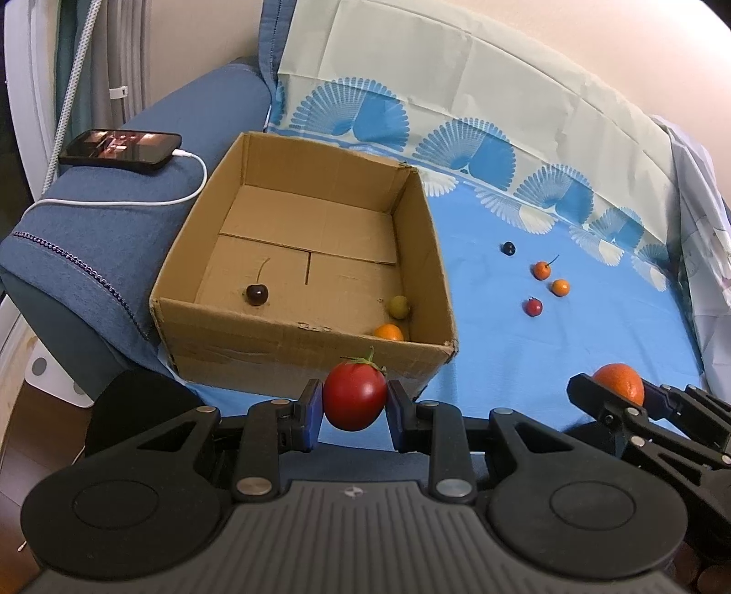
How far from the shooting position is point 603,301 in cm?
63.4

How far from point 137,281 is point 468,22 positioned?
31.19 inches

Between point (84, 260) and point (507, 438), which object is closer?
point (507, 438)

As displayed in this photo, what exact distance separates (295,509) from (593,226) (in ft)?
3.578

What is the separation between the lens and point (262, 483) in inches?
2.37

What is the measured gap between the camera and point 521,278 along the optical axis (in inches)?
23.68

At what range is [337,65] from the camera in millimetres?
599

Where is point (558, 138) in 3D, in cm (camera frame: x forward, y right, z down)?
(68.0, 51.5, -42.7)

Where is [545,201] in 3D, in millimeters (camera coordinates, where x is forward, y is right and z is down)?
(794, 516, -282)

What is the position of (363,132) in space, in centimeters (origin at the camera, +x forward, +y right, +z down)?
(70.2, 1.7, -39.2)

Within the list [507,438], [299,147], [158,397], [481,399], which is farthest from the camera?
[299,147]

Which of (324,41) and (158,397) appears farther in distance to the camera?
(324,41)

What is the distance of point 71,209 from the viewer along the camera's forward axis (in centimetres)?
23.3

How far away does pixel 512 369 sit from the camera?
1.504 ft

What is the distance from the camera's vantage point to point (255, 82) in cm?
57.9

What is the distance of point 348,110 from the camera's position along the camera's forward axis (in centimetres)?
66.8

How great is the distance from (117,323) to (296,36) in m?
0.674

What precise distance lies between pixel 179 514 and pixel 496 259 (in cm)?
65.3

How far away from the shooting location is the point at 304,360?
30.2 cm

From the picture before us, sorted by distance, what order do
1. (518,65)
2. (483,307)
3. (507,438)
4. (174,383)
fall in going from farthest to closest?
(518,65) → (483,307) → (174,383) → (507,438)

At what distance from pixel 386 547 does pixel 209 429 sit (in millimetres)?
58

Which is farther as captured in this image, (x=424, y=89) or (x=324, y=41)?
(x=424, y=89)

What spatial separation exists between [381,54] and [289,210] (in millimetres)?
430
